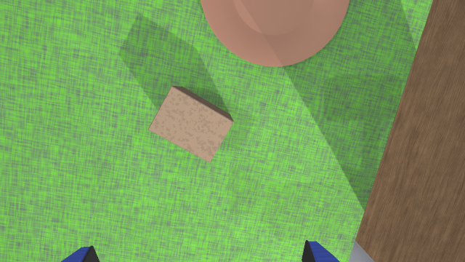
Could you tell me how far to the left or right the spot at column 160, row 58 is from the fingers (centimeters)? 6.2 centimeters left, more or less.
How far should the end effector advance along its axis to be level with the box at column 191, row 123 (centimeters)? Something like 11.9 centimeters.
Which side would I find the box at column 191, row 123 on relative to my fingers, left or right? The box at column 191, row 123? left.
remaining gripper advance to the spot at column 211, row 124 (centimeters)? Roughly 12.0 centimeters.
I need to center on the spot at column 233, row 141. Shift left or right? Going by the photo, right.
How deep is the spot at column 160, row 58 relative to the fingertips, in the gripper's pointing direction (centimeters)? Approximately 20.6 centimeters.
